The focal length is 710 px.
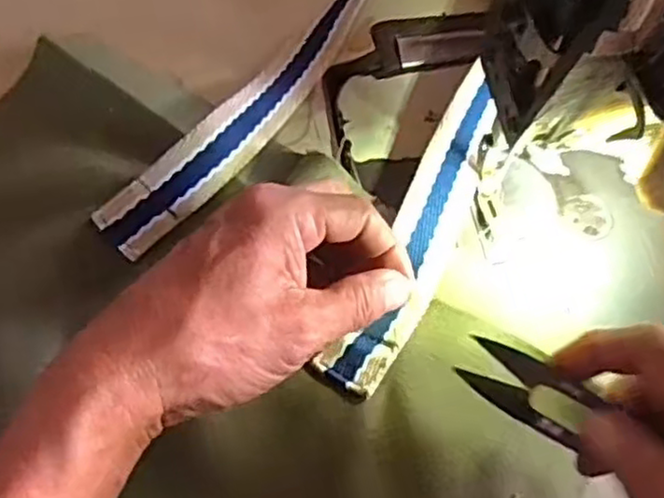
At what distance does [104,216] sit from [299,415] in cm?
13.0

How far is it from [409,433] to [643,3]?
0.179 meters

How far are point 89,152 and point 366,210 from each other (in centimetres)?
15.3

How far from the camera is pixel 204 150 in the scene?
338mm

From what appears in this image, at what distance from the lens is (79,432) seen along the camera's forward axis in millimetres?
217

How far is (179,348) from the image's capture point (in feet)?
0.743

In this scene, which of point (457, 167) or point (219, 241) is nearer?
point (219, 241)

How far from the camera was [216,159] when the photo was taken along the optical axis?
0.341m

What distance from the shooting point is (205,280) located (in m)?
0.235

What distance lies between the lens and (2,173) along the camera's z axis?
0.342 meters

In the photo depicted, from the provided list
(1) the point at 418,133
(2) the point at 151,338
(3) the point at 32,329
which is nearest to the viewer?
(2) the point at 151,338

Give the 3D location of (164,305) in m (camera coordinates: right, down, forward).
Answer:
(-0.054, 0.018, 0.230)

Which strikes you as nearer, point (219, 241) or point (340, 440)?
point (219, 241)

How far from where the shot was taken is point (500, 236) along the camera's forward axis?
344 millimetres

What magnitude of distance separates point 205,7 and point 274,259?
226mm

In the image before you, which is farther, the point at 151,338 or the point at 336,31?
the point at 336,31

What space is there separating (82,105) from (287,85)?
103 mm

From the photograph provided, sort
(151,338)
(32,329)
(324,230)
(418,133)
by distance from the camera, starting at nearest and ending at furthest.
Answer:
(151,338) → (324,230) → (32,329) → (418,133)

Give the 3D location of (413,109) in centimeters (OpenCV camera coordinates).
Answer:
(4.3, -7.4, 37.9)

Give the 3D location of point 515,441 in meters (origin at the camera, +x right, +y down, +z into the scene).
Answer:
(0.076, 0.080, 0.292)

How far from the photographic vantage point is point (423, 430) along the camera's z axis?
28.9 cm

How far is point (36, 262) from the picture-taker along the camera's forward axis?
329 millimetres

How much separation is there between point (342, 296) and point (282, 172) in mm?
112
